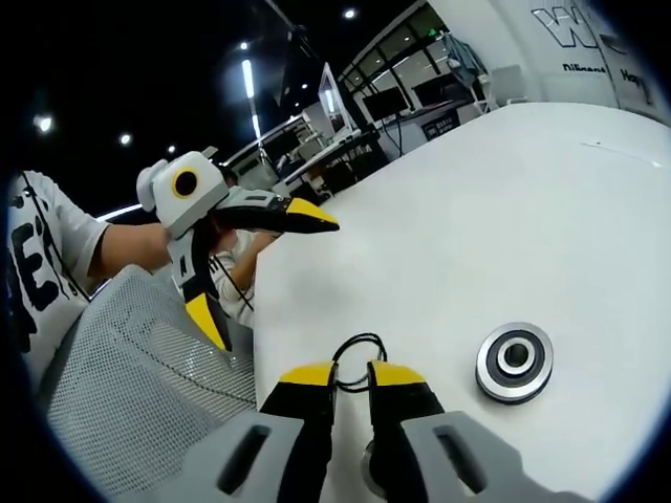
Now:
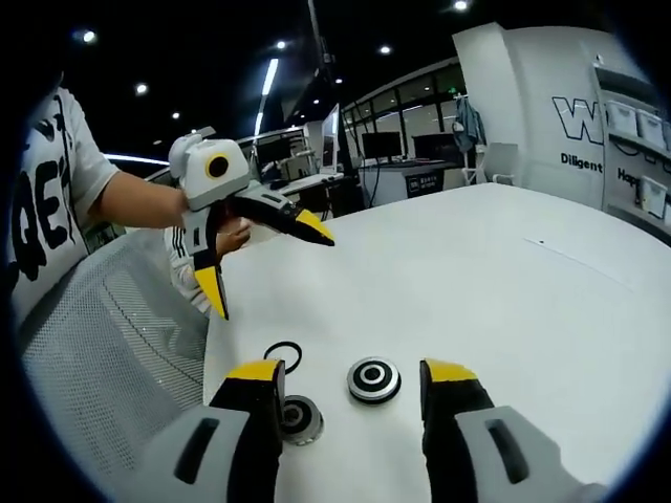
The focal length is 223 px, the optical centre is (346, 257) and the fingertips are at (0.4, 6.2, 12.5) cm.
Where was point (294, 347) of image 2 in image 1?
[370, 340]
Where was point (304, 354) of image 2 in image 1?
[387, 345]
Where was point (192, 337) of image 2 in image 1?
[237, 357]
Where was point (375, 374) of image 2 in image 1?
[521, 356]
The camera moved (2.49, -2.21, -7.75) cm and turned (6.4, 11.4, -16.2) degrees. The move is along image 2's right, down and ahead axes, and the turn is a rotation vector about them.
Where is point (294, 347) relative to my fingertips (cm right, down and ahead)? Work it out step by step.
Match in image 1: (370, 340)
Lens distortion: too large to triangulate
Depth by eye: about 22.4 cm
Right of the camera: about -5.7 cm
Down from the camera: about 9.8 cm
Offset = (right, down, depth) - fingertips = (-5.7, 9.8, 22.4) - (0.4, 6.2, 12.5) = (-6.1, 3.6, 9.9) cm
Between the fingers? no
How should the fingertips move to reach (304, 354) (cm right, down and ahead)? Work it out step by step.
Match in image 1: (387, 345)
Lens distortion: too large to triangulate
Depth by eye: about 21.3 cm
Right of the camera: about -4.3 cm
Down from the camera: about 10.1 cm
Offset = (right, down, depth) - fingertips = (-4.3, 10.1, 21.3) - (0.4, 6.2, 12.5) = (-4.7, 3.9, 8.8) cm
Between the fingers? no
